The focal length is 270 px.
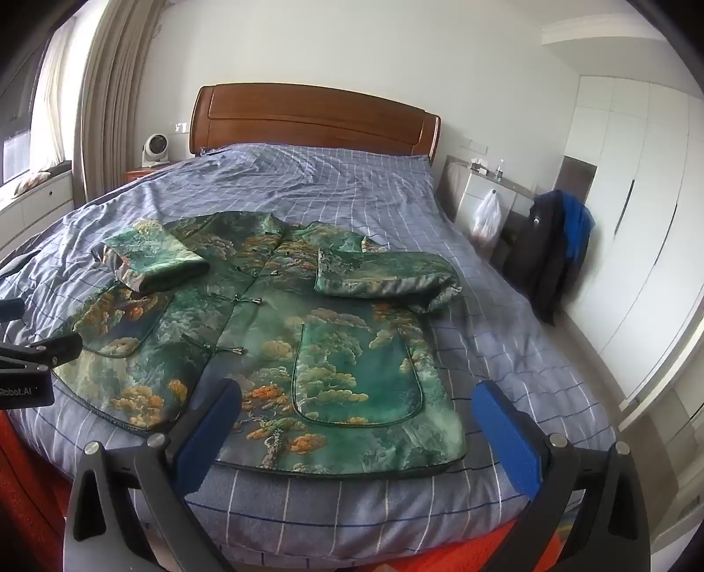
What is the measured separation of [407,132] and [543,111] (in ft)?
4.906

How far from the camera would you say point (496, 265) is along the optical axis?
179.5cm

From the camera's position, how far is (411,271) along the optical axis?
46.5 cm

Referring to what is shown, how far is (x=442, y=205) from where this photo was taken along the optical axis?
1886 mm

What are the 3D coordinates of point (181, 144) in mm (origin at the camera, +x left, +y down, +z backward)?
(1434, -1306, -1616)

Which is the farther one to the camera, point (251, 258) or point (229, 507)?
point (251, 258)

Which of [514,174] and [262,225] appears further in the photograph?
[514,174]

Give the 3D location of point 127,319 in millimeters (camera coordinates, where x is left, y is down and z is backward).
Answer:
(312, 23, -273)

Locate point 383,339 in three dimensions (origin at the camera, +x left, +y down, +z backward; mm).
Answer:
(-37, 47, -349)

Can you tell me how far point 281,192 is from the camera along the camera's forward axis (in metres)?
1.001

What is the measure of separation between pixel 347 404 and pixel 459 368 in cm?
20.8

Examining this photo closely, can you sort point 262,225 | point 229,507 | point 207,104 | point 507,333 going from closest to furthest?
1. point 229,507
2. point 507,333
3. point 262,225
4. point 207,104

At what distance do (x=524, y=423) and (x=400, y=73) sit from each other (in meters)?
2.248

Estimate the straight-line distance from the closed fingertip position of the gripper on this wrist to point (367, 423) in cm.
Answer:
14.2

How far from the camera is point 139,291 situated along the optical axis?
29.9 centimetres

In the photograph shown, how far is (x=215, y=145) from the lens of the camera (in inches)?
61.44

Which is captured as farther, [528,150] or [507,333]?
[528,150]

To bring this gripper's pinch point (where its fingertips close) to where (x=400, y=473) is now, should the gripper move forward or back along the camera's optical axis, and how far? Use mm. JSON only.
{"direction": "forward", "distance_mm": 78}

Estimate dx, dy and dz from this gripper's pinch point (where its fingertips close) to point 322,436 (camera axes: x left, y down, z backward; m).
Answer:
(0.031, 0.088, -0.100)

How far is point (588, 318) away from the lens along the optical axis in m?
1.541

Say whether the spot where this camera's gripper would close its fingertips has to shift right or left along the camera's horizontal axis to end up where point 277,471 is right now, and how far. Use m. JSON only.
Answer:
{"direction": "left", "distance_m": 0.068}

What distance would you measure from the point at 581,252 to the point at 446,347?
1.755 m

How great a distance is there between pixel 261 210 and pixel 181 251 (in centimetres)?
39.3

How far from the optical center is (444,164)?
6.231ft

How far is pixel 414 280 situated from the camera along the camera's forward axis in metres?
0.421

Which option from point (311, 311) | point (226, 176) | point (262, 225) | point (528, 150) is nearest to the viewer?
point (311, 311)

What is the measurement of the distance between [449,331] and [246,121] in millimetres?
1952
